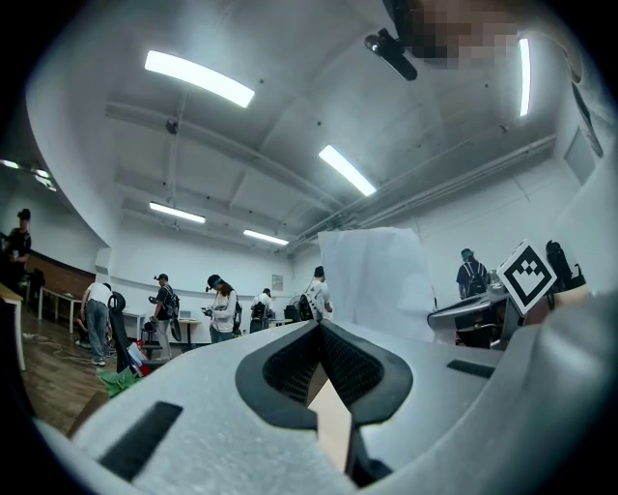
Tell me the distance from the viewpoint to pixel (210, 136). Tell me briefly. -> Relative to the camera, pixel (210, 136) sits at a depth of 1.67 meters.
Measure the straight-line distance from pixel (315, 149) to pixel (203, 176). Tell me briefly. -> Pixel (315, 149) and pixel (203, 176) sit about 2.22 meters from each other.
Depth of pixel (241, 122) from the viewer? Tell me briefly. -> Pixel (241, 122) sits 1.68 meters from the camera.
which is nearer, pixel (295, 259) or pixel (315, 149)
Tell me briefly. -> Weighing pixel (295, 259) against pixel (315, 149) for camera distance, the nearer is pixel (315, 149).
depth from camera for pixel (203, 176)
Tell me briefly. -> Along the camera's viewing axis, pixel (203, 176) is 2.30 meters out.
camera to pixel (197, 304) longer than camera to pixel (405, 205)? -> yes
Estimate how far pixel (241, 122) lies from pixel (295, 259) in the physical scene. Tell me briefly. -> Going straight from pixel (295, 259) to pixel (241, 122) covers 4.34 meters.
